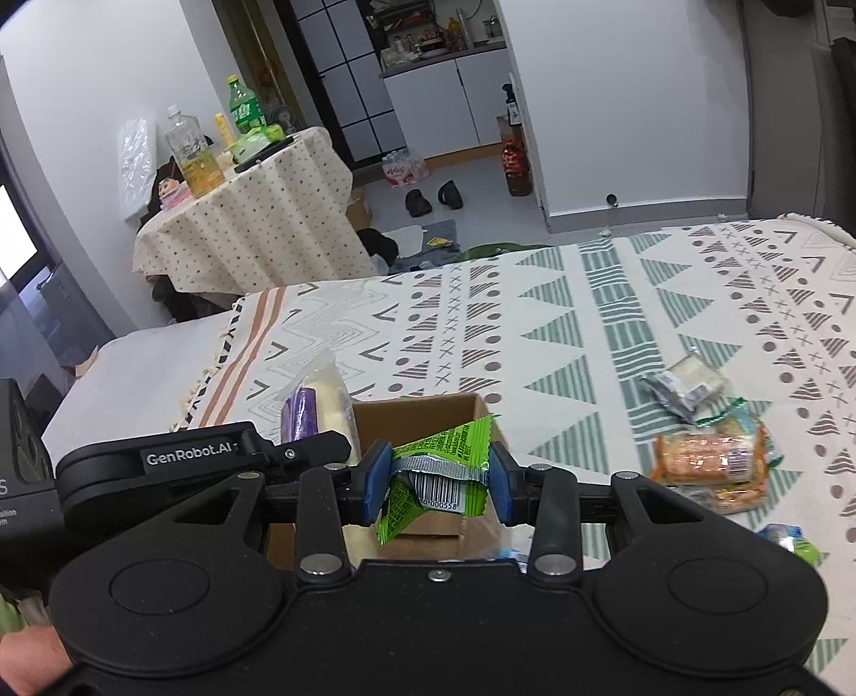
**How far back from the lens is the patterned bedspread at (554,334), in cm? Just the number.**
46.3

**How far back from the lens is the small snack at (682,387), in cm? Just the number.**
32.0

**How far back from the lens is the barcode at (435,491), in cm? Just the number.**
12.7

